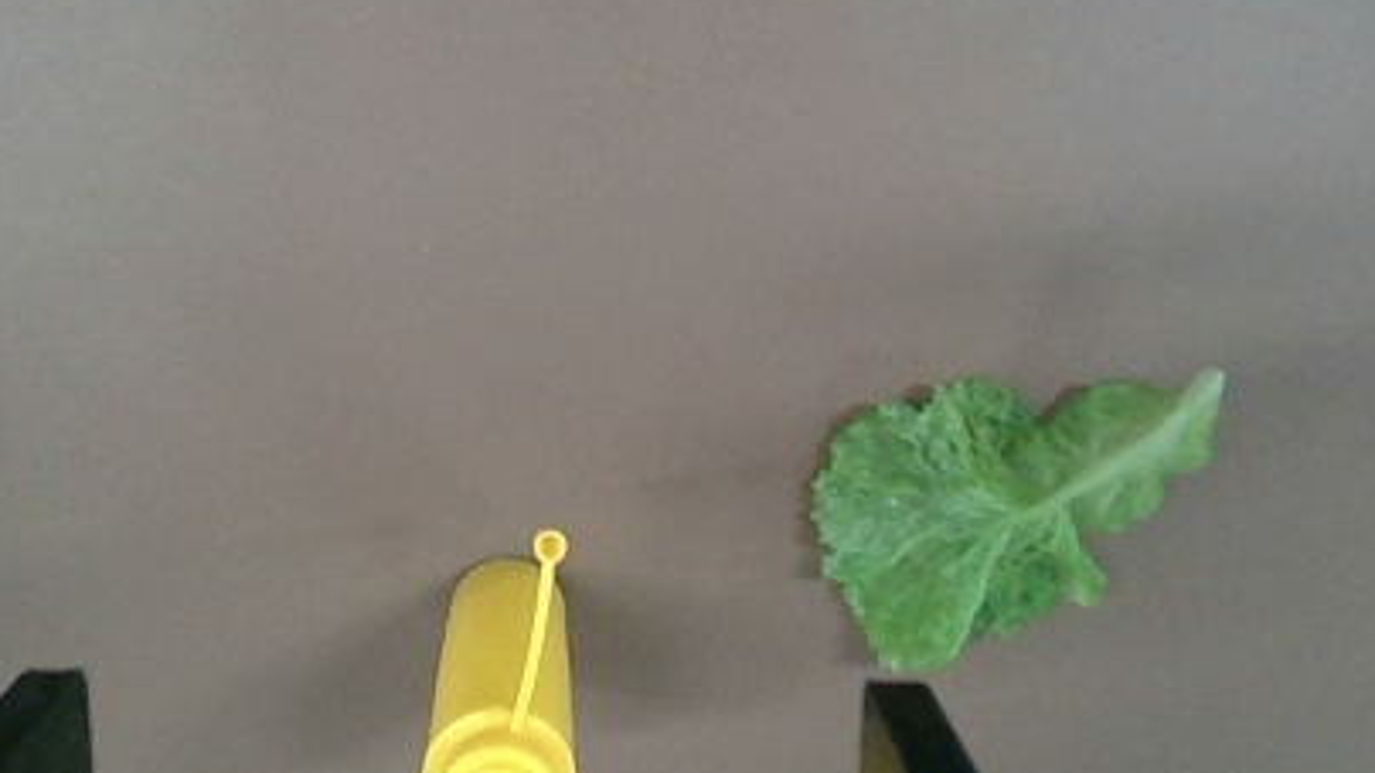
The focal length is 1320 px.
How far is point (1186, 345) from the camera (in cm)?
54.9
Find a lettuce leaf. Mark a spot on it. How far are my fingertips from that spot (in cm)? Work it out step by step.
Where the fingertips would meet: at (487, 710), depth ≈ 16.4 cm
Lettuce leaf: at (992, 509), depth ≈ 52.9 cm
Ahead = object depth − fingertip depth = 52.9 − 16.4 = 36.5 cm
Right of the fingertips ≈ 17.9 cm
Down from the fingertips ≈ 5.2 cm
Distance = √(ahead² + right² + down²) = √(36.5² + 17.9² + 5.2²) = 41.0 cm
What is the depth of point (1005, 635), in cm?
55.7
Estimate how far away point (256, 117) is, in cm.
52.1
